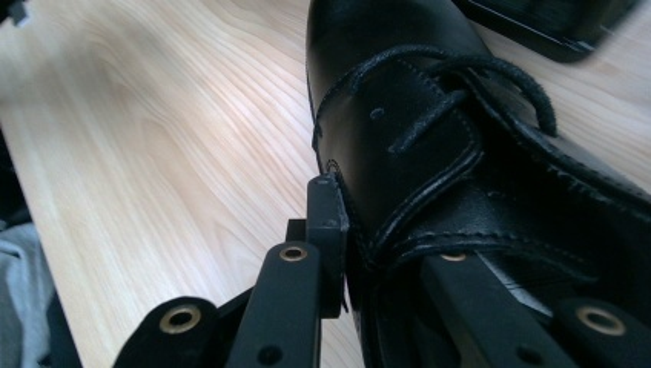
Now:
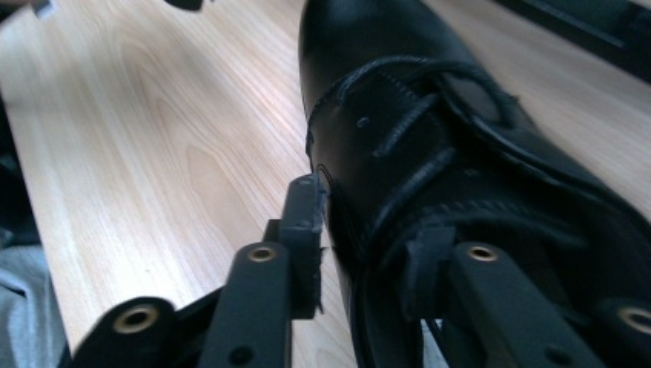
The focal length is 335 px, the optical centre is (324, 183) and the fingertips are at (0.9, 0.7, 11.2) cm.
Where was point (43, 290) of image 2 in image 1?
[34, 252]
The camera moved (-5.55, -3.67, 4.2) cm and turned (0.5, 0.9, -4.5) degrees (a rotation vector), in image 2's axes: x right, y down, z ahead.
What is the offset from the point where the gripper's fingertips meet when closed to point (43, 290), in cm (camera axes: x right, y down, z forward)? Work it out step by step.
In image 1: (34, 252)
Lens distortion: small
Without the rotation = (34, 252) rotated by (-0.5, -0.9, 4.5) degrees = (19, 232)
Parallax in y = 232 − 290 = -58 px
Pixels from centre = 232 − 183 = 49 px
Depth = (focal length × move down − pixels from centre × move ahead) / parallax = (335 × (-3.67) − 49 × 4.2) / (-58) = (-1229.45 − 205.8) / (-58) = -1435.25 / (-58) = 24.7 cm
Right of the camera ≈ -20.9 cm
Down from the camera ≈ 8.0 cm
Offset = (right, down, depth) − fingertips = (-20.9, 8.0, 24.7) − (0.9, 0.7, 11.2) = (-21.8, 7.3, 13.5) cm
Between the fingers? no
